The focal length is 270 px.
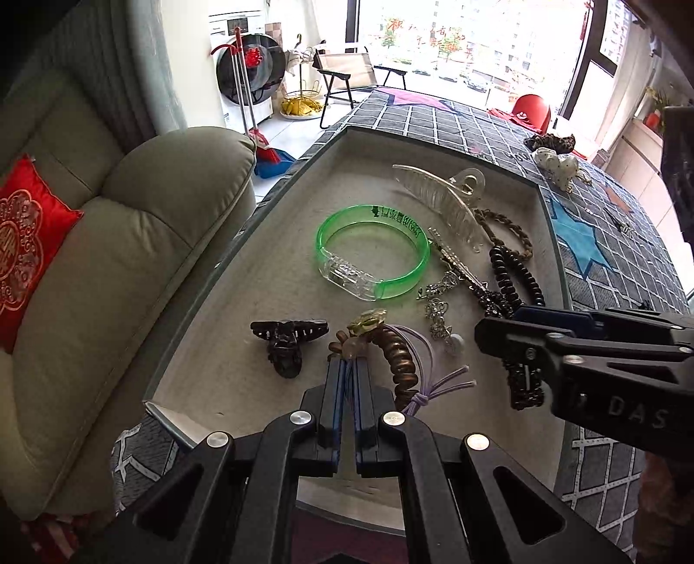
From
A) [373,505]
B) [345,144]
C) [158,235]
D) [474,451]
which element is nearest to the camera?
[474,451]

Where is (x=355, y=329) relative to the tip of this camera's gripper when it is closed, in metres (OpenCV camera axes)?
(0.003, -0.018, 0.006)

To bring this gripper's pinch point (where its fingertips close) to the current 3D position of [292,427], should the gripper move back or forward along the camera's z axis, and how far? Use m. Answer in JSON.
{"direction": "back", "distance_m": 0.057}

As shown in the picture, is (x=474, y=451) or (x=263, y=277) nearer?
(x=474, y=451)

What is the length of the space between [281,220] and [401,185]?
0.118m

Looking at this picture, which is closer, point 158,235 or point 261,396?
point 261,396

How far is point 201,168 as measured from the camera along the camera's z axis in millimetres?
367

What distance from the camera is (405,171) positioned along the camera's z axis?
0.207 m

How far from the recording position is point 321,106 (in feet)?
5.309

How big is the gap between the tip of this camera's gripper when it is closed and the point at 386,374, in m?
0.022

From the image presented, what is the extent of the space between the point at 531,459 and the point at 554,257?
0.145 m

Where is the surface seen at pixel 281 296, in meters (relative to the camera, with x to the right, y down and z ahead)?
(-0.042, 0.000, 0.162)

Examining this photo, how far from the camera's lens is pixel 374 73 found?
1.303 metres

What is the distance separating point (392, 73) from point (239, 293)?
184.1 cm

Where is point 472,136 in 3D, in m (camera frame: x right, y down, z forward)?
(0.192, -0.251, 0.333)

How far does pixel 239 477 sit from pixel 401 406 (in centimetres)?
8.5

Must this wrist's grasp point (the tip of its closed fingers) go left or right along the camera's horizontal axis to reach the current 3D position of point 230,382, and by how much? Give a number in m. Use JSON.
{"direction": "left", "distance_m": 0.066}

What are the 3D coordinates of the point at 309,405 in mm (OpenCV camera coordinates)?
(-14, 39, 90)

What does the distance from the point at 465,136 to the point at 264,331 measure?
0.393 m

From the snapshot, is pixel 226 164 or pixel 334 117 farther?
pixel 334 117

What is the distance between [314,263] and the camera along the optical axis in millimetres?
177

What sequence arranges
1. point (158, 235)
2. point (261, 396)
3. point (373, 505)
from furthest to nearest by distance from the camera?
1. point (158, 235)
2. point (261, 396)
3. point (373, 505)

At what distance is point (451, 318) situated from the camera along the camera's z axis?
0.522ft

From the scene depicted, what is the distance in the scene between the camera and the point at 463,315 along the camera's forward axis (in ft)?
0.525

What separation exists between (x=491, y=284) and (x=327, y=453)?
16.2 cm

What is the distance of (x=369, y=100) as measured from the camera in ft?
1.284

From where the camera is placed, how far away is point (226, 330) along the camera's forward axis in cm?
14.5
